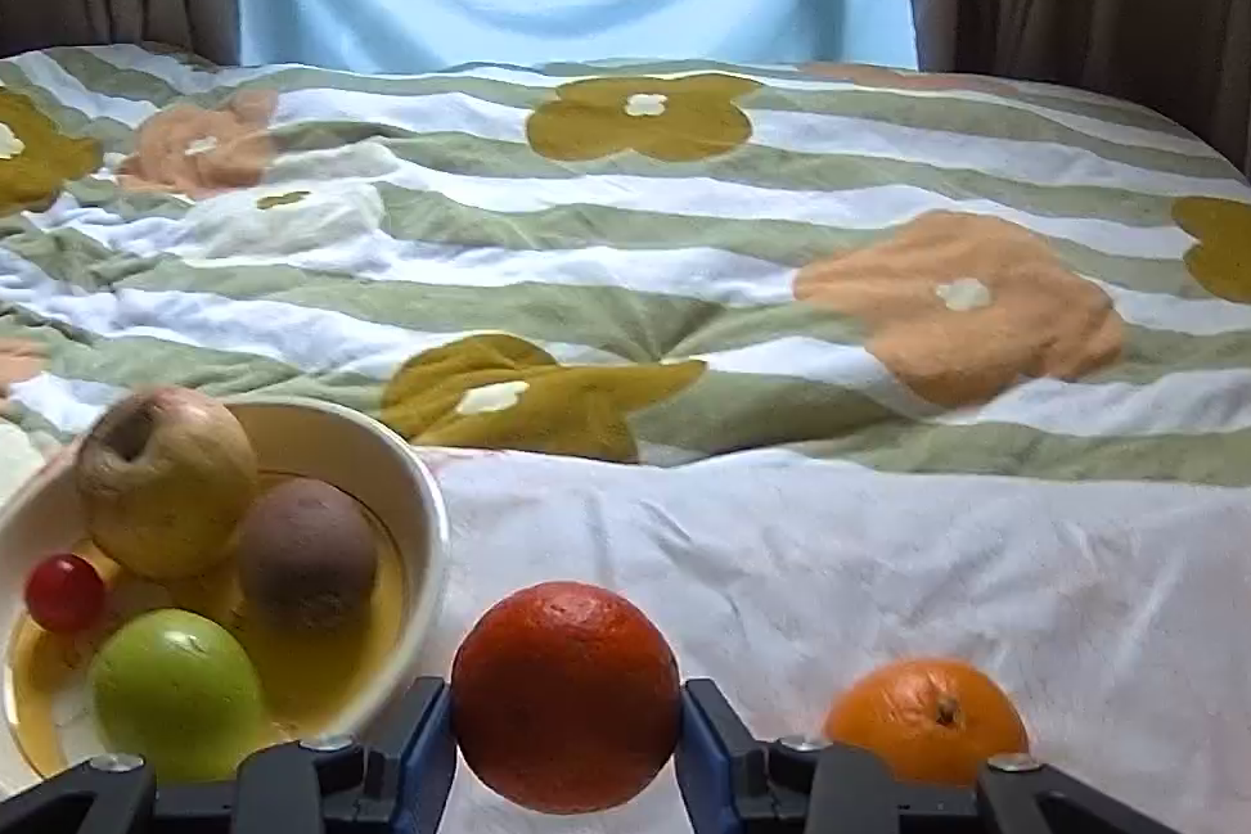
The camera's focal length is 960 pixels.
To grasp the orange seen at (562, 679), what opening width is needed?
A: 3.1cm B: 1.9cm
A
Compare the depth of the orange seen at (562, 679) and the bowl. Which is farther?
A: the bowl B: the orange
A
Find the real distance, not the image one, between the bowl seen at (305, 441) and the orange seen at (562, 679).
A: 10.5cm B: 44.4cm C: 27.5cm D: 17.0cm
C
